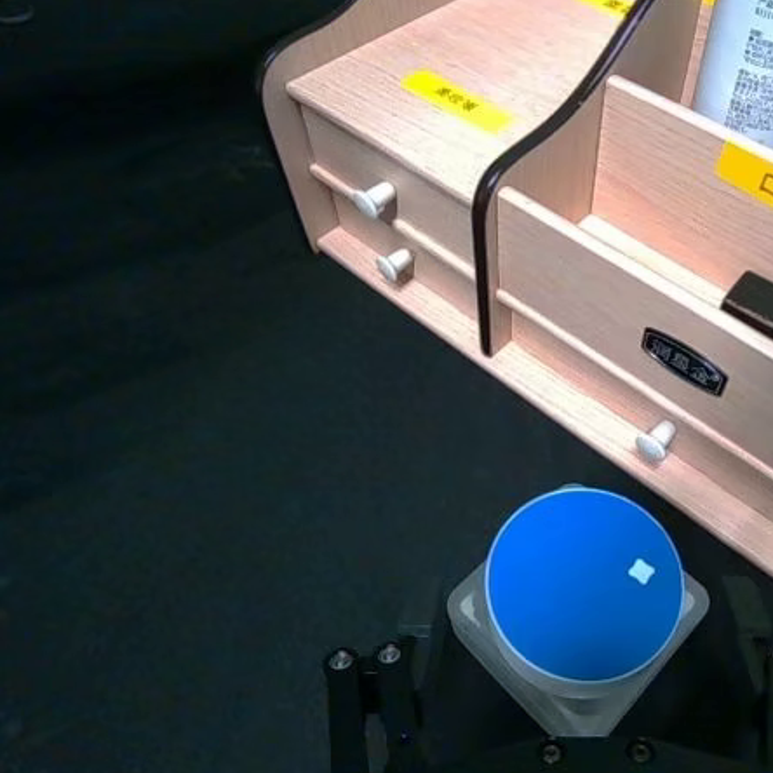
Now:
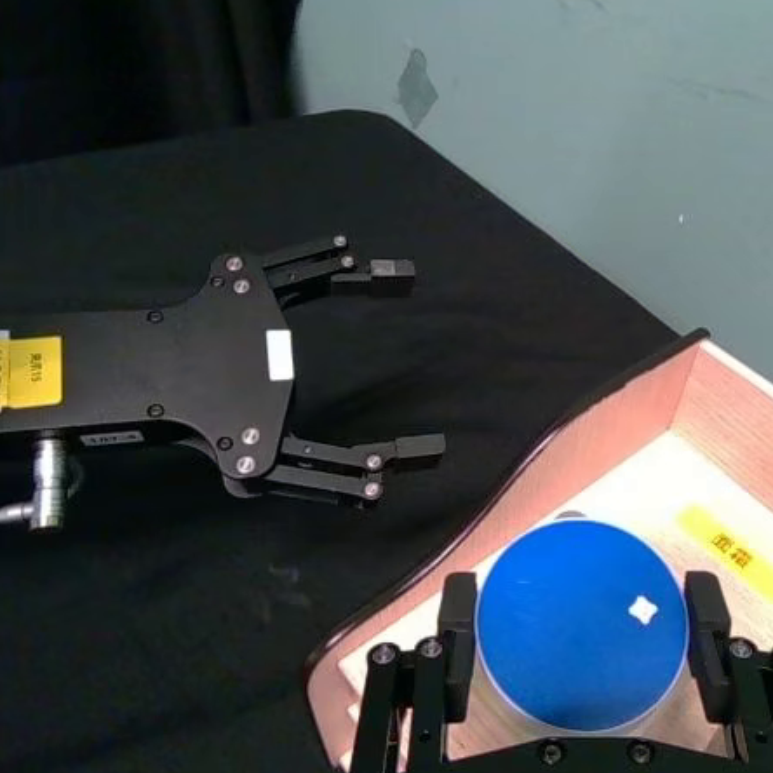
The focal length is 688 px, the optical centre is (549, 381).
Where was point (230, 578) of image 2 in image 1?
[202, 158]
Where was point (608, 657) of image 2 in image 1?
moved
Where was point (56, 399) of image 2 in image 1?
out of view
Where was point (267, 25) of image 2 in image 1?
out of view
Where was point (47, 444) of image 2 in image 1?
out of view
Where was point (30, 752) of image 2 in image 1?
[64, 270]
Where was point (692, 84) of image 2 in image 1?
out of view
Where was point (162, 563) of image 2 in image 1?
[139, 155]
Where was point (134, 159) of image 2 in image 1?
out of view
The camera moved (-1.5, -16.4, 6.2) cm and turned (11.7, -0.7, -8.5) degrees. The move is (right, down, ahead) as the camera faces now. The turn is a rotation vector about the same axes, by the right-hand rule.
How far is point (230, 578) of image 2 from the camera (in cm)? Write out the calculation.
In image 1: (202, 158)
Lens distortion: small
Without the rotation = (202, 158) rotated by (-11.7, 0.7, 8.5) degrees = (254, 261)
Shift in y = 261 − 578 = -317 px
Pixels from centre = 261 − 381 = -120 px
Depth = (focal length × move down − pixels from centre × move ahead) ÷ shift = (688 × (-16.4) − (-120) × 6.2) ÷ (-317) = (-11283.2 − (-744)) ÷ (-317) = -10539.2 ÷ (-317) = 33.2 cm
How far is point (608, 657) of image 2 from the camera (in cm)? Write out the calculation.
In image 1: it moved, so can't triangulate
Depth ≈ 15.1 cm
